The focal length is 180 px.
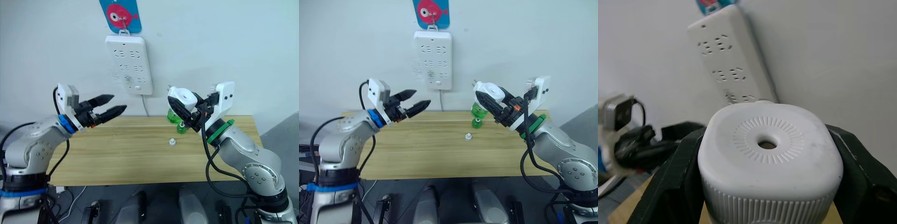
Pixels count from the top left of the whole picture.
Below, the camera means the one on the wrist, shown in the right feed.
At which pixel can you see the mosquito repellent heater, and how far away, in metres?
[768,161], 0.067 metres

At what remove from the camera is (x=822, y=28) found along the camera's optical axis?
182 mm

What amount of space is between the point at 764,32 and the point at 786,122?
0.556 ft

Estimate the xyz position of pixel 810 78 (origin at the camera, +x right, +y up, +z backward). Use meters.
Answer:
(0.077, 0.042, -0.224)

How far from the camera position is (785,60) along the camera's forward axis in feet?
0.756

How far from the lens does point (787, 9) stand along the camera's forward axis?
190mm

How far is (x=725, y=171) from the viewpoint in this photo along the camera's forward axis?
0.061 meters

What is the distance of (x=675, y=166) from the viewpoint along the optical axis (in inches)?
2.45

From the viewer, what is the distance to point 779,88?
0.858ft

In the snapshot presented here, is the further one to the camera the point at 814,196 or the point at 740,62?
the point at 740,62

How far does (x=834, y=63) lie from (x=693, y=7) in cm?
18.9

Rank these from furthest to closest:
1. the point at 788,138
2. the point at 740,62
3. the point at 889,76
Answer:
1. the point at 740,62
2. the point at 889,76
3. the point at 788,138

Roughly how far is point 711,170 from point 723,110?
36mm

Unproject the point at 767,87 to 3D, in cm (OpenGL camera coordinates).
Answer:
(2.6, 3.3, -24.0)

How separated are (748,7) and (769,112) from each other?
0.172 m

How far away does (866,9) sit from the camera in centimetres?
15.4

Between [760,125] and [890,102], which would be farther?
[890,102]

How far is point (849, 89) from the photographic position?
0.204m
